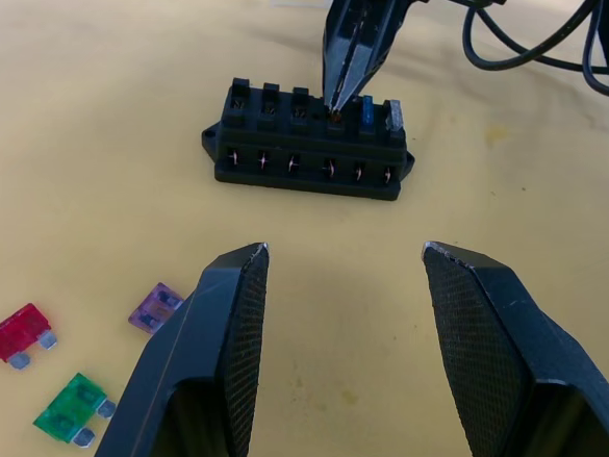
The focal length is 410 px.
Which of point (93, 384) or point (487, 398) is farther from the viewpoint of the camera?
point (93, 384)

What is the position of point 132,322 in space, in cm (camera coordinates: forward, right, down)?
(15.9, -6.6, 3.6)

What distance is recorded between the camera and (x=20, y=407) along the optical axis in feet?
0.47

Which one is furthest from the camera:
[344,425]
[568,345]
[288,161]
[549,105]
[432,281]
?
[549,105]

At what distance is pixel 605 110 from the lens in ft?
0.95

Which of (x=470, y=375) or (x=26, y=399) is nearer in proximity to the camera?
(x=470, y=375)

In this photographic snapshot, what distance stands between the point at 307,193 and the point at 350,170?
0.084 feet

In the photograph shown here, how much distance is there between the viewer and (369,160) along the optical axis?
0.20 meters

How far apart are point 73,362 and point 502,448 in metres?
0.15

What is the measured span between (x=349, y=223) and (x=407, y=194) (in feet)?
0.13

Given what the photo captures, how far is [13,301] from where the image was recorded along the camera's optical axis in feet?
0.53

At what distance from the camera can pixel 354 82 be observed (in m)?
0.18

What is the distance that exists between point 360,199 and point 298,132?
48 mm

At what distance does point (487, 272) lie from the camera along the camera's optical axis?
7.4cm

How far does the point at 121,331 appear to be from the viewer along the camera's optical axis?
0.16 meters

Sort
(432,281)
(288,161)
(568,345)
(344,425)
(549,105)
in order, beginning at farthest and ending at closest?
(549,105) → (288,161) → (344,425) → (432,281) → (568,345)

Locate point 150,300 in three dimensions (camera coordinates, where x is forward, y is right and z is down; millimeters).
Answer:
(163, -61, 28)

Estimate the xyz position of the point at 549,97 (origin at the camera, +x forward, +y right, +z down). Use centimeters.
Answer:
(28.9, 17.4, -9.3)

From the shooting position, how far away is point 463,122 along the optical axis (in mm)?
259

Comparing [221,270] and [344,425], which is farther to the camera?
[344,425]

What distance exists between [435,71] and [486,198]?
0.11 m

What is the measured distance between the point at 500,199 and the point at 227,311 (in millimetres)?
200

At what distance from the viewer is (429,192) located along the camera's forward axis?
0.728 feet
